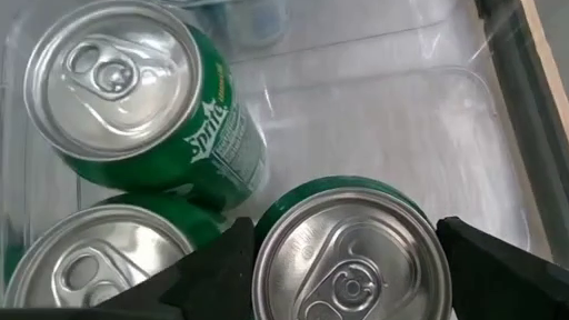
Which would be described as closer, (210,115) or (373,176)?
(210,115)

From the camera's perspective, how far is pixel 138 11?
127 mm

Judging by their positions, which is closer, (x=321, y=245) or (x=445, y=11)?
(x=321, y=245)

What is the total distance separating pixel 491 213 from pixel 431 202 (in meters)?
0.041

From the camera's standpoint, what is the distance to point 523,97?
9.38 inches

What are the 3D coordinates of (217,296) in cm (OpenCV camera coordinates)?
(-1.3, 2.8, 7.4)

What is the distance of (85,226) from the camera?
0.381 ft

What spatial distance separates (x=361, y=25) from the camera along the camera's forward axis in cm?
27.0

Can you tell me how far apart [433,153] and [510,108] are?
0.214 ft

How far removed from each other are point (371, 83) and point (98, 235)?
203 millimetres

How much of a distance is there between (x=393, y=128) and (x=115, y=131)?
18.5 cm

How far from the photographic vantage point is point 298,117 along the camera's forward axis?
0.835 ft

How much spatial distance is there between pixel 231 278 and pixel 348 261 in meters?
0.039

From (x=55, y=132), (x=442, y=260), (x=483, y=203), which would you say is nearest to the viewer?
(x=442, y=260)

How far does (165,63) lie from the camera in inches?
4.82

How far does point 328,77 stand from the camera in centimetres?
26.1

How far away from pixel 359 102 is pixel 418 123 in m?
0.044

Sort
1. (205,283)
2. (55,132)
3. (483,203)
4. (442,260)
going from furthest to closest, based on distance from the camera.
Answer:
1. (483,203)
2. (55,132)
3. (442,260)
4. (205,283)

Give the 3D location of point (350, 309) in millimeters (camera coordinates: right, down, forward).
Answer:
(19, 43, 102)

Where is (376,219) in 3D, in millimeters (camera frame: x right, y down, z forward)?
(28, 18, 107)

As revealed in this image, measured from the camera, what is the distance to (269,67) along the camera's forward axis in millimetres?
265

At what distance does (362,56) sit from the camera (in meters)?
0.264
